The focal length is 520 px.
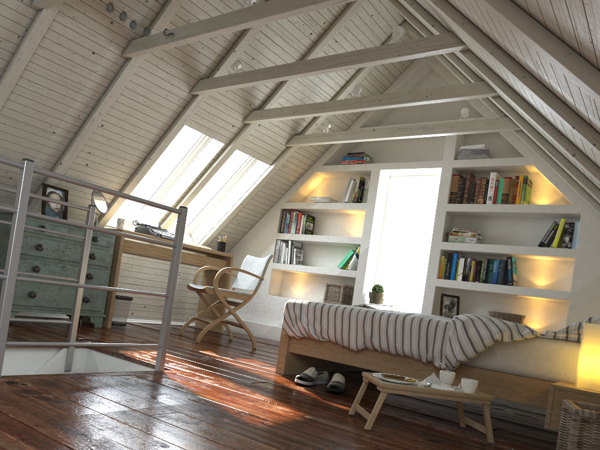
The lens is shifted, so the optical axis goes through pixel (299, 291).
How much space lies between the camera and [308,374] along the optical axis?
9.15 feet

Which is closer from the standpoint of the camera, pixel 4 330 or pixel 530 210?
pixel 4 330

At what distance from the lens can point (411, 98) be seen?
348 centimetres

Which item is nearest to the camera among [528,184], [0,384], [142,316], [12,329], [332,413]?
[0,384]

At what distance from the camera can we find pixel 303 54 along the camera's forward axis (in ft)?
13.5

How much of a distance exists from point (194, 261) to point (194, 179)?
30.0 inches

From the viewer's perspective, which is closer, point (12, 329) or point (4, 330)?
point (4, 330)

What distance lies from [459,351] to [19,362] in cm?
232

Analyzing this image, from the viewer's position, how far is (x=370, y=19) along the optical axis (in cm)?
413

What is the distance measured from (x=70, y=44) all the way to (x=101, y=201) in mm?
1229

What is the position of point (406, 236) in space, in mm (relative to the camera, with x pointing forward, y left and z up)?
(5028, -1044, 542)

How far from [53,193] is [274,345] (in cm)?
221

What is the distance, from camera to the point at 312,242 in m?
5.32

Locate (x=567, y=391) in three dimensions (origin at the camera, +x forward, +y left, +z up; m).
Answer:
(1.95, -1.01, -0.37)

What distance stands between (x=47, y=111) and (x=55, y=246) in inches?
36.2

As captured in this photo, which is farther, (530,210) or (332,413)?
(530,210)

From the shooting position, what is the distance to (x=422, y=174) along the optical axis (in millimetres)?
4817

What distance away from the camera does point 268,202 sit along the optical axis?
5478 mm

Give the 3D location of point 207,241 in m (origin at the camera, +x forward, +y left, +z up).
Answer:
(5.47, 0.99, 0.53)

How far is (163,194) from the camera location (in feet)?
16.1

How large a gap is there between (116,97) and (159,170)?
117 centimetres

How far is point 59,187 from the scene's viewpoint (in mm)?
3868

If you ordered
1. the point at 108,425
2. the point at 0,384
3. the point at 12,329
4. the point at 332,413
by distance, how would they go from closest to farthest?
the point at 108,425 < the point at 0,384 < the point at 332,413 < the point at 12,329
